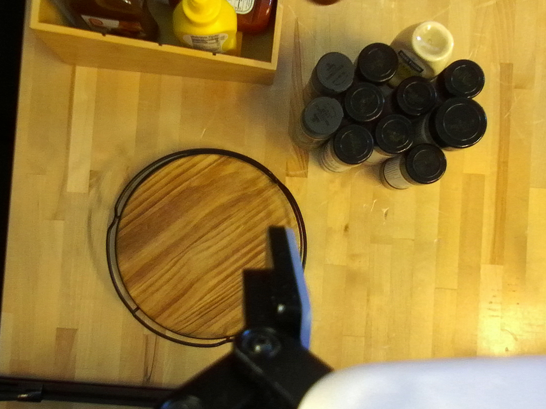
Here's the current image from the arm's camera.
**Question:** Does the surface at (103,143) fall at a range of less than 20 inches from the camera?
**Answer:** no

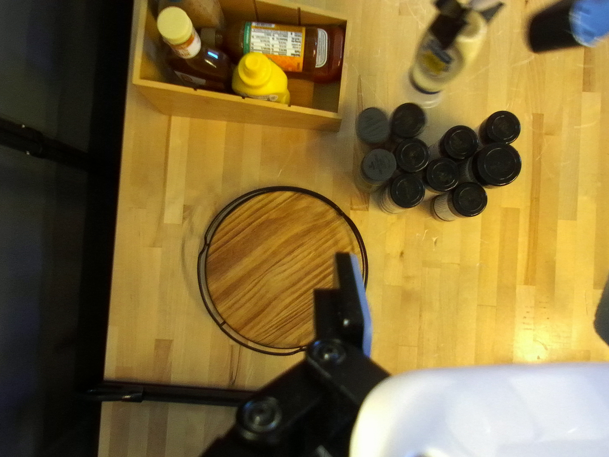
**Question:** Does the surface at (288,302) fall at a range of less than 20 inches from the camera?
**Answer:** no

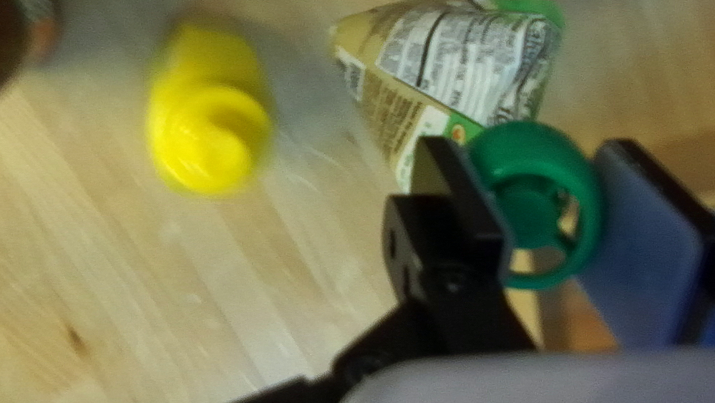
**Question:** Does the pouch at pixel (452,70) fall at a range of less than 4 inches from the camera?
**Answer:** no

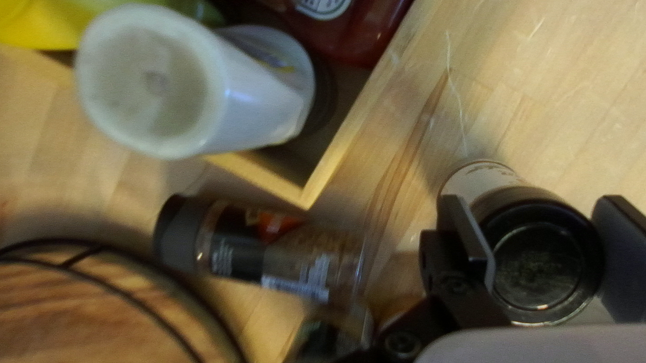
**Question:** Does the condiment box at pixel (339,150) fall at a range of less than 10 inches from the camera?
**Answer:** yes

